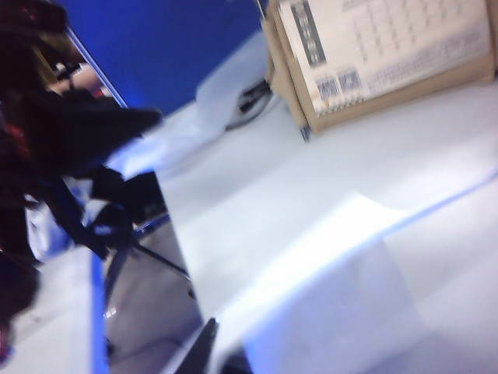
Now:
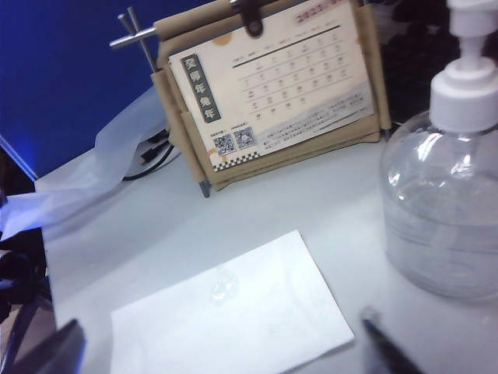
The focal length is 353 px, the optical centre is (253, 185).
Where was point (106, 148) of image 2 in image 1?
[208, 99]
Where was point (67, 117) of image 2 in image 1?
[171, 73]
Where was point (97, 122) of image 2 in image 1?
[196, 78]
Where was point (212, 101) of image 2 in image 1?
[319, 46]
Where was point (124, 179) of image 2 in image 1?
[227, 128]
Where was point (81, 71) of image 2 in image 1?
[184, 28]
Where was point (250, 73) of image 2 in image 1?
[359, 16]
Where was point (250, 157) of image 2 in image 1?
[353, 101]
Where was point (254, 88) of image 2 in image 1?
[362, 30]
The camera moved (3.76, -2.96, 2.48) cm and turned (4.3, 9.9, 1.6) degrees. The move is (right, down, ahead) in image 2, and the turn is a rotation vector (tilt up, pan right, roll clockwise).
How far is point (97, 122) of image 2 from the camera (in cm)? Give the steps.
Match in image 1: (196, 78)
Lens distortion: small
With the camera's turn undone = (196, 78) rotated by (-4.3, -9.9, -1.6) degrees = (130, 105)
Shift in x = 130 − 97 = 33 px
Pixels from centre = 130 − 253 = -123 px
Depth = (focal length × move right − pixels from centre × move ahead) / shift = (353 × 3.76 − (-123) × 2.48) / 33 = (1327.28 − (-305.04)) / 33 = 1632.32 / 33 = 49.5 cm
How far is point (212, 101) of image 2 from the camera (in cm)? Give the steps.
Match in image 1: (319, 46)
Lens distortion: small
With the camera's turn undone = (319, 46) rotated by (-4.3, -9.9, -1.6) degrees = (253, 77)
Shift in x = 253 − 212 = 41 px
Pixels from centre = 253 − 253 = 0 px
Depth = (focal length × move right − pixels from centre × move ahead) / shift = (353 × 3.76 − 0 × 2.48) / 41 = (1327.28 − 0) / 41 = 1327.28 / 41 = 32.4 cm
